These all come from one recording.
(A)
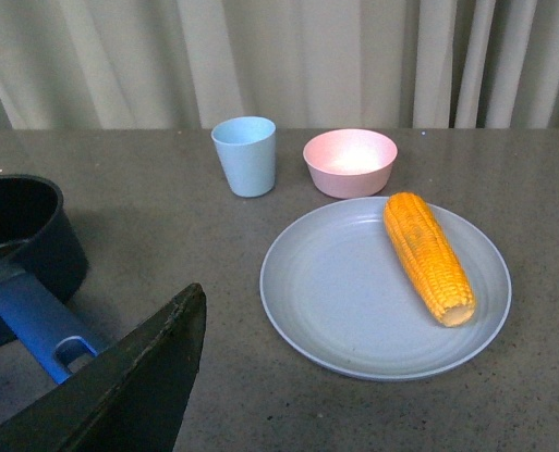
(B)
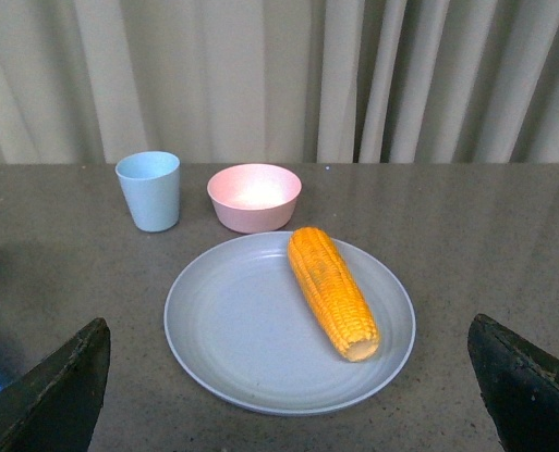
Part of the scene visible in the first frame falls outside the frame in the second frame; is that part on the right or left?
left
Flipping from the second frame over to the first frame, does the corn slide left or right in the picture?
right
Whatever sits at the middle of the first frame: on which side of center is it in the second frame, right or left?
left
